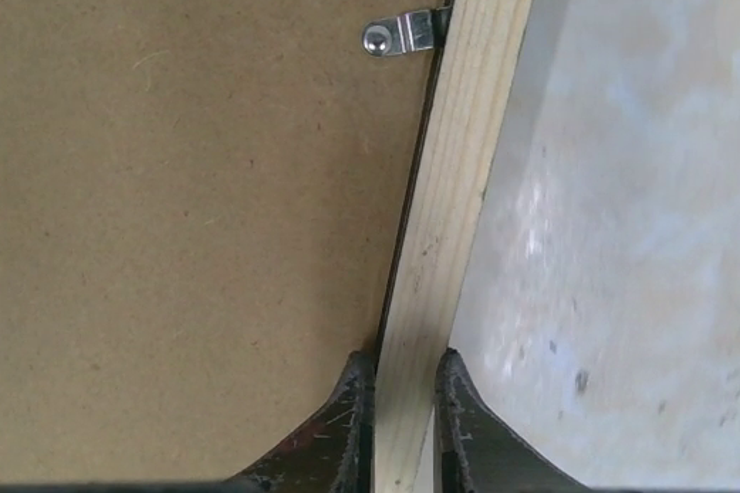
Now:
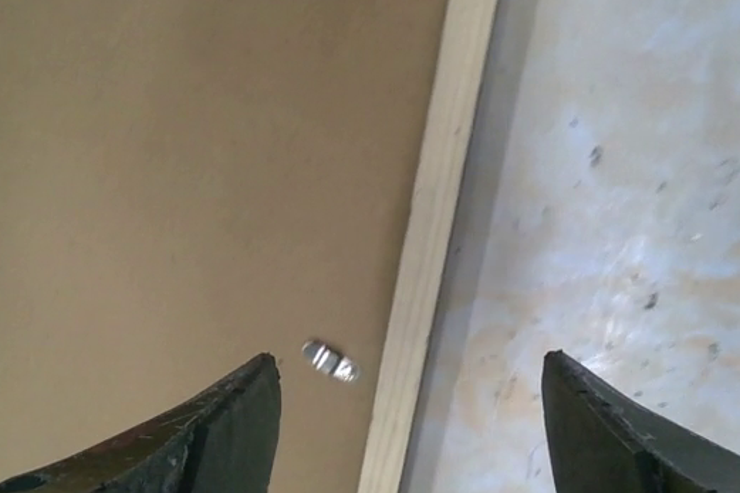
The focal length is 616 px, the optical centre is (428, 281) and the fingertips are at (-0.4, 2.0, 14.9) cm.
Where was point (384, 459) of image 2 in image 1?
out of view
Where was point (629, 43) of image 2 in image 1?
[620, 248]
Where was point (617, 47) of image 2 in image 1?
[604, 254]
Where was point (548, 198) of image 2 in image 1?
[526, 433]
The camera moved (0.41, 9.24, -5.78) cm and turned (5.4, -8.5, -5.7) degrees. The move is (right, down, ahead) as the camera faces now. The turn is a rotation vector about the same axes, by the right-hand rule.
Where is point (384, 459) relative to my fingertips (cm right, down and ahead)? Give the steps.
Same point in image 1: out of view, so can't triangulate
Estimated depth ≈ 24.7 cm
Right of the camera = (x − centre x) × depth / focal length = (384 − 428) × 24.7 / 616 = -1.8 cm
Down from the camera = (y − centre y) × depth / focal length = (459 − 281) × 24.7 / 616 = 7.1 cm
From the fingertips = (right, down, depth) − fingertips = (-1.8, 7.1, 24.7) − (-0.4, 2.0, 14.9) = (-1.4, 5.1, 9.8) cm
Between the fingers? no
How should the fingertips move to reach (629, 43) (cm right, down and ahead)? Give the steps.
Same point in image 1: (620, 248)
Lens distortion: small
Without the rotation = (620, 248) rotated by (-5.4, 8.5, 5.7) degrees = (726, 331)
Disparity in y = 331 − 43 = 288 px
Pixels from centre = 331 − 281 = 50 px
Depth = (focal length × move down − pixels from centre × move ahead) / disparity = (616 × 9.24 − 50 × (-5.78)) / 288 = (5691.84 − (-289)) / 288 = 5980.84 / 288 = 20.8 cm
Right of the camera = (x − centre x) × depth / focal length = (629 − 428) × 20.8 / 616 = 6.8 cm
Down from the camera = (y − centre y) × depth / focal length = (43 − 281) × 20.8 / 616 = -8.0 cm
From the fingertips = (right, down, depth) − fingertips = (6.8, -8.0, 20.8) − (-0.4, 2.0, 14.9) = (7.2, -10.0, 5.9) cm
Between the fingers? no
